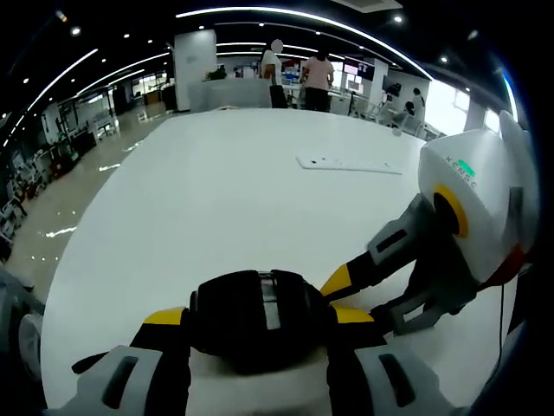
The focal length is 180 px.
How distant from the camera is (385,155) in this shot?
45.5 centimetres

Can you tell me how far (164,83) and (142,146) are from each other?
18.270 feet

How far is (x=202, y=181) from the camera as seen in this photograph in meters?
0.294

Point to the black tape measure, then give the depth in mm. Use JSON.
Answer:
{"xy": [260, 316], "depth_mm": 75}

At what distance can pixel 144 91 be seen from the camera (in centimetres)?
354.3

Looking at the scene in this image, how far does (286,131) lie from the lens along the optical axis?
0.495 meters

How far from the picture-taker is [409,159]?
18.89 inches

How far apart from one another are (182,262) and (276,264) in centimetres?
10.5

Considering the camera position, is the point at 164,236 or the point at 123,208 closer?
the point at 164,236

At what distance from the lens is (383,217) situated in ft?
0.826

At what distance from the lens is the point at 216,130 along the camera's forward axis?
489 mm

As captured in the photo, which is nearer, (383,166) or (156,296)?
(156,296)

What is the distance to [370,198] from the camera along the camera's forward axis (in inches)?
11.23

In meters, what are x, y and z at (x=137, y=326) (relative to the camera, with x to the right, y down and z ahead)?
(-0.130, 0.107, 0.126)

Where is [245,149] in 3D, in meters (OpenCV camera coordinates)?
(-0.047, -0.156, 0.386)

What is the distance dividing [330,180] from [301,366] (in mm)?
289

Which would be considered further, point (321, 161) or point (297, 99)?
point (297, 99)

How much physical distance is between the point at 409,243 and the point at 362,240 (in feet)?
0.390
